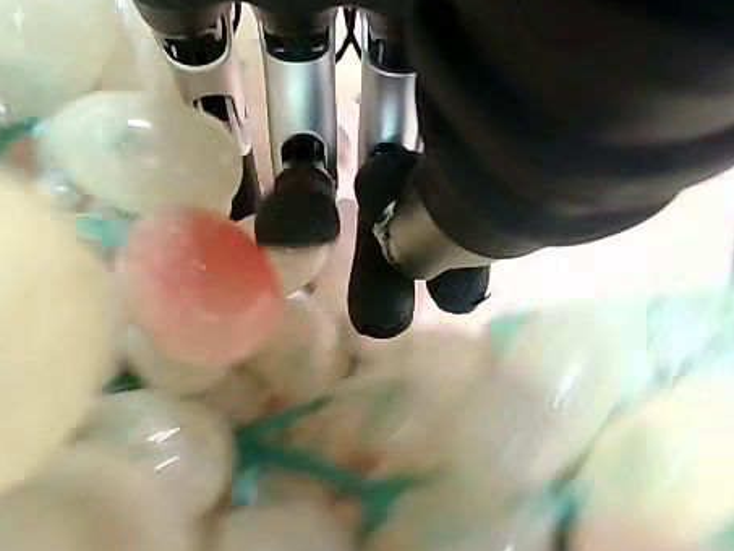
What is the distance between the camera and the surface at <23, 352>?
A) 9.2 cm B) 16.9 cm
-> A) 9.2 cm
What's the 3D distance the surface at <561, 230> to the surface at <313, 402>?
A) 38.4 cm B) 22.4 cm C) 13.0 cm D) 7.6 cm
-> D) 7.6 cm
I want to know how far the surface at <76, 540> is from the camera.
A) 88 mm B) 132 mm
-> A) 88 mm
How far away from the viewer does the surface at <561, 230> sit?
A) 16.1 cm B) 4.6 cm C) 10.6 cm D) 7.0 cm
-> D) 7.0 cm
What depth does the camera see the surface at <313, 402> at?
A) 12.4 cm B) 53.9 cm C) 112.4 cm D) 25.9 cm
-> A) 12.4 cm
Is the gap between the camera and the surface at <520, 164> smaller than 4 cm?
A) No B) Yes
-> A) No
